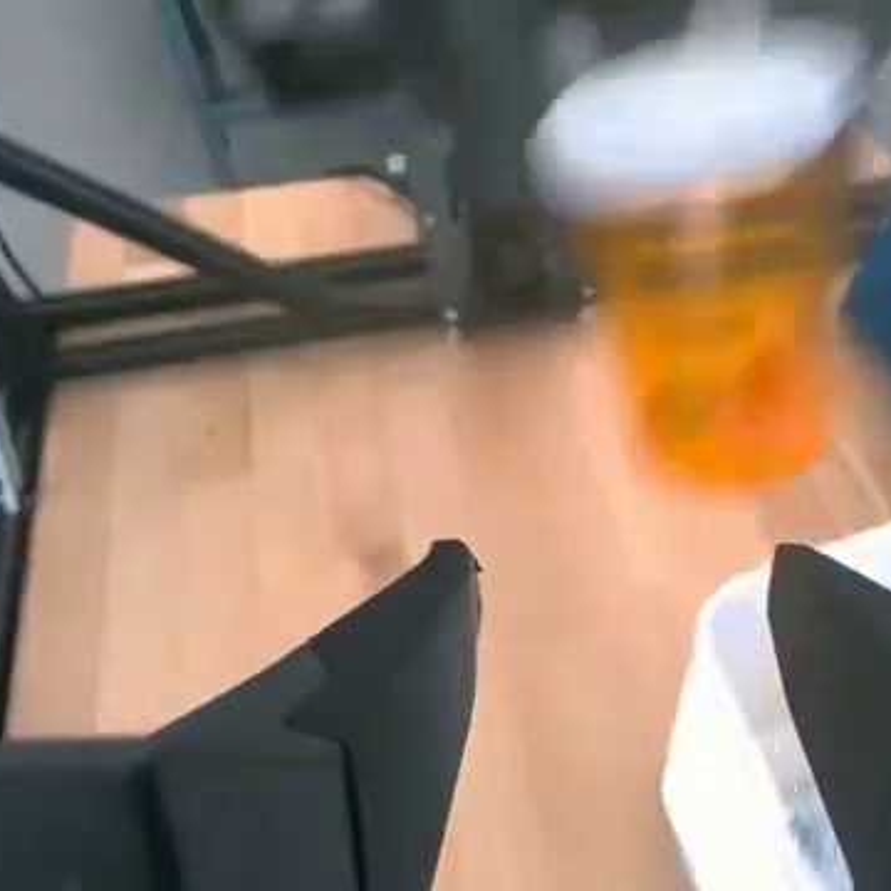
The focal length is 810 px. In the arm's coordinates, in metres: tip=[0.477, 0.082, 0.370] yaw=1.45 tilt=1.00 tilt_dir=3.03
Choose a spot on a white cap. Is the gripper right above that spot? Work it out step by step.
White cap: pixel (696, 112)
Where the gripper would land: below the picture
Error right in the picture ≈ 0.010 m
Error up in the picture ≈ 0.057 m
Picture right, in the arm's axes = (cos(yaw), sin(yaw)) = (cos(1.45), sin(1.45)) = (0.121, 0.993)
Picture up, in the arm's axes = (-sin(yaw), cos(yaw)) = (-0.993, 0.121)
Move = error right × picture right + error up × picture up = 0.010 × (0.121, 0.993) + 0.057 × (-0.993, 0.121) = (-0.055, 0.017) m
Goal = tip + move = (0.477, 0.082) + (-0.055, 0.017) = (0.422, 0.099) m
Length of the move = √((-0.055)² + 0.017²) = 0.058 m
Lined up (within 0.02 m)? 0.058 ≥ 0.02, so no
